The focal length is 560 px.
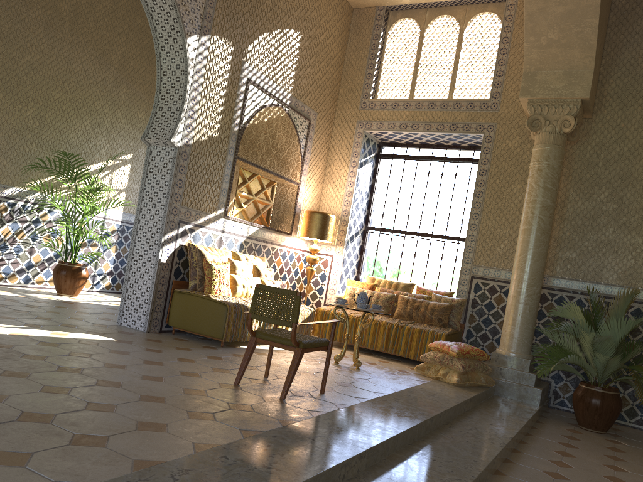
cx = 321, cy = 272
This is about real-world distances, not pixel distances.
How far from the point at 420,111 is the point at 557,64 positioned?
125 inches

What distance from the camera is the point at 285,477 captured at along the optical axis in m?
3.88

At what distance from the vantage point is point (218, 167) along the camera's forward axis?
10.1m

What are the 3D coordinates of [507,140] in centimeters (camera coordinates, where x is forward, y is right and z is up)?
(1160, 388, 275)

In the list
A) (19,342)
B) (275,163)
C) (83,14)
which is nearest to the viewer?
(19,342)

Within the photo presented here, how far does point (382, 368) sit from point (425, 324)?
189 cm

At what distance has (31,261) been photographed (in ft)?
41.6

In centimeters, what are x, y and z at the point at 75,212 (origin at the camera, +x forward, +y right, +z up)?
(1237, -548, 133)

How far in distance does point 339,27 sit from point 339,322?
7.02m

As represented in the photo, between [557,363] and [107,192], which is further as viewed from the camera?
[107,192]

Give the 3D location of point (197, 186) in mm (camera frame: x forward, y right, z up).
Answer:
(9718, -2168, 1503)

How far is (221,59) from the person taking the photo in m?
9.76

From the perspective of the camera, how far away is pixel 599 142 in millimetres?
10778

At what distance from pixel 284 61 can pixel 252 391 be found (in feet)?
25.1

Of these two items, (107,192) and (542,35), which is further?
(107,192)

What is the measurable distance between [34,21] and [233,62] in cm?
517

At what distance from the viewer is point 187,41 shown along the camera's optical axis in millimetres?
8967

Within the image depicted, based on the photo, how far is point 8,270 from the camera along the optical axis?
12.2 m

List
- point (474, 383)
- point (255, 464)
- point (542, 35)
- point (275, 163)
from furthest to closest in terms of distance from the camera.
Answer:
point (275, 163)
point (542, 35)
point (474, 383)
point (255, 464)

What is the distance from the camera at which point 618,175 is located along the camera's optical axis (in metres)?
10.6

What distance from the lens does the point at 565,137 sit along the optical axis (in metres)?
10.4

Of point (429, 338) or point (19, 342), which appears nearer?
point (19, 342)

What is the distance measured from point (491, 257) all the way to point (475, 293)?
32.1 inches
